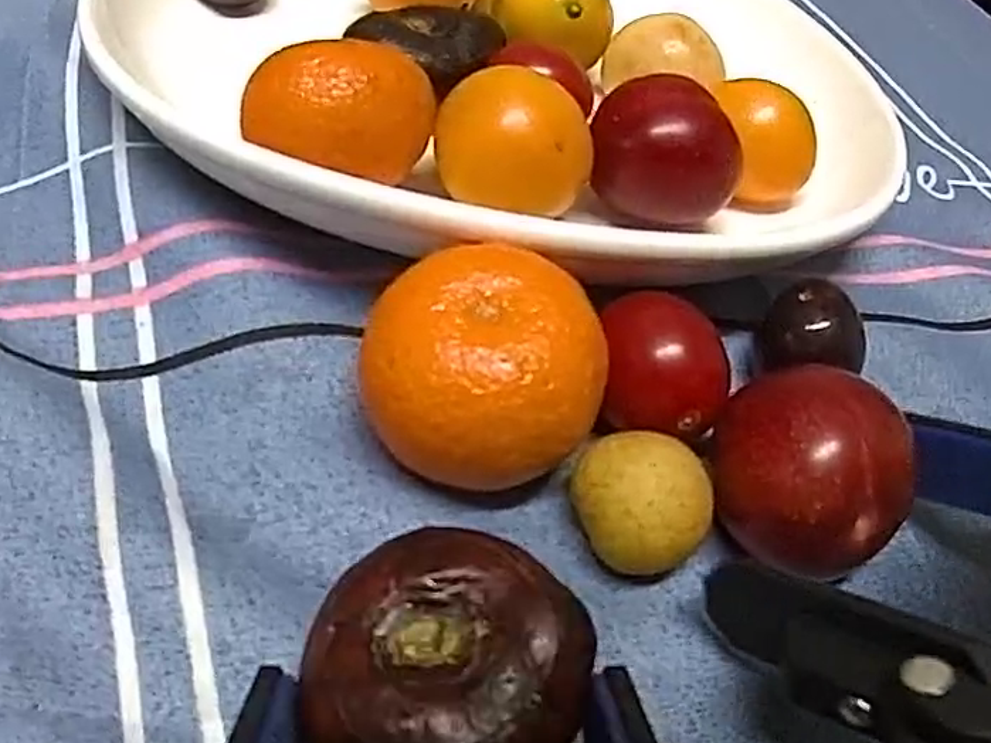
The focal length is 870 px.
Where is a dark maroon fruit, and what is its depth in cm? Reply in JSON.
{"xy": [450, 662], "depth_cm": 11.2}
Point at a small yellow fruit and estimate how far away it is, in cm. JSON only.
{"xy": [638, 489], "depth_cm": 15.0}
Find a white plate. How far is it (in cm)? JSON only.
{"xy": [158, 47], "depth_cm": 22.7}
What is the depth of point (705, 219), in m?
0.205
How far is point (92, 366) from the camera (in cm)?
17.5
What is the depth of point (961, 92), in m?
0.318
